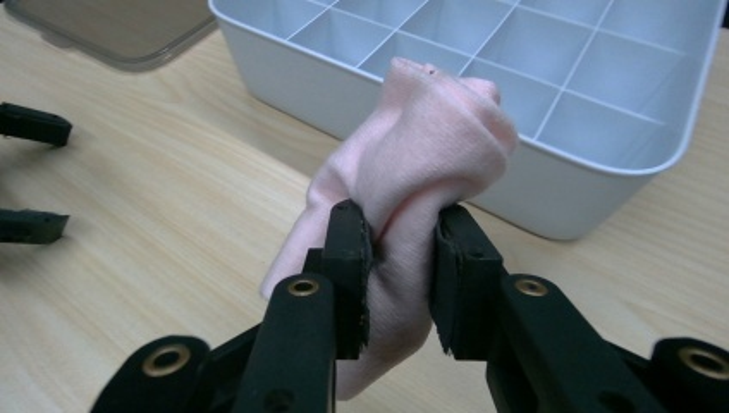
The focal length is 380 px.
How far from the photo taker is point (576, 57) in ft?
0.958

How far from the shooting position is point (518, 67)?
1.062 feet

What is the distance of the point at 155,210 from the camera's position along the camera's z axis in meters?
0.259

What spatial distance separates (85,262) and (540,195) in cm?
28.2

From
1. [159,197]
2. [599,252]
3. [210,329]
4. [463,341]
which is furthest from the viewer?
[159,197]

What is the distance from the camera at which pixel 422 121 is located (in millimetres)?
80

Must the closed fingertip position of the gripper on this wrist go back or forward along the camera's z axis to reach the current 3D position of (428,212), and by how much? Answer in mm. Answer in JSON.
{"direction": "back", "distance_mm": 26}

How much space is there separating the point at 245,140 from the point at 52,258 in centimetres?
14.8

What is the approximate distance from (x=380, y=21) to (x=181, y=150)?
22.2cm

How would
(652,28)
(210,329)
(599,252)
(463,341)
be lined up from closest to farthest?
(463,341) < (210,329) < (599,252) < (652,28)

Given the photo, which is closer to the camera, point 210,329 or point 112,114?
point 210,329

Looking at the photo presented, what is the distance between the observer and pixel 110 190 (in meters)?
0.270

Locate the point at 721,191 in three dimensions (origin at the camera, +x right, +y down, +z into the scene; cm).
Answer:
(25.0, -1.0, 26.0)

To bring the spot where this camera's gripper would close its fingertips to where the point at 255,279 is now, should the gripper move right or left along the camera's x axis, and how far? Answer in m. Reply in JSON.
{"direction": "left", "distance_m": 0.075}

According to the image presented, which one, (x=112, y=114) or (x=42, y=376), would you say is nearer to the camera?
(x=42, y=376)

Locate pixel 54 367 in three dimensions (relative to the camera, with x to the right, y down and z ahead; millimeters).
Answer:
(-169, 88, 203)

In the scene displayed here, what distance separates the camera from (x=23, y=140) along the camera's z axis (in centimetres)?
29.9

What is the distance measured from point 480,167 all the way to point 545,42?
27.5 centimetres

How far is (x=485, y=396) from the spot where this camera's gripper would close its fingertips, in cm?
13.3

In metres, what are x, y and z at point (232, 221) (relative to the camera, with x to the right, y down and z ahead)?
(-0.089, 0.010, 0.253)

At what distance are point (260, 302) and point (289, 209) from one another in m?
0.066

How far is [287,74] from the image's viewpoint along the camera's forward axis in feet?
0.845

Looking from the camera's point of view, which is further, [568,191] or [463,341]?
[568,191]

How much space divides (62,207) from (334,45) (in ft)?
0.784

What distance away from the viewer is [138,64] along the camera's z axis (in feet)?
1.118

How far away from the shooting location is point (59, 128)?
28.1 cm

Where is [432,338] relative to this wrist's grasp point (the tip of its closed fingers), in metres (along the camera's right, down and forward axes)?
(0.029, 0.067, 0.096)
